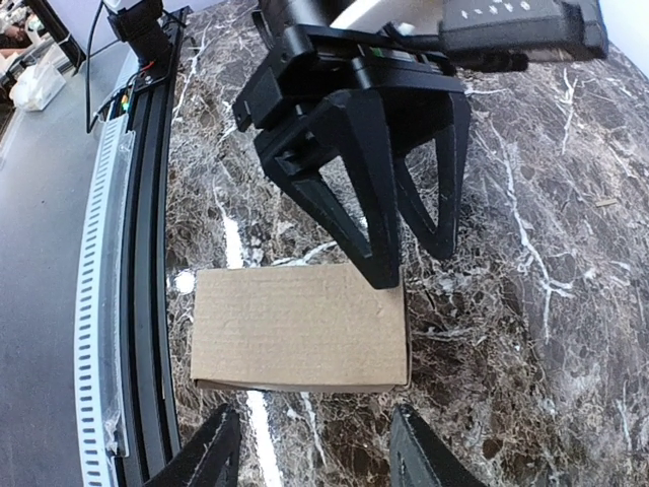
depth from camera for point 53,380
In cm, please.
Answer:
I'd say 28.6 centimeters.
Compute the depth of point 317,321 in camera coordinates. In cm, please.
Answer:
16.1 centimeters.
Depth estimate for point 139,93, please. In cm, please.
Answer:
About 47.5 centimeters.
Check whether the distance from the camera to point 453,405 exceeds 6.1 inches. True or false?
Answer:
True.
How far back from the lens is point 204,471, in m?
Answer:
Depth: 0.062 meters.
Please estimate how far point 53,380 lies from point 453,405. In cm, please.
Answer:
Around 39.6 centimeters, point to point.
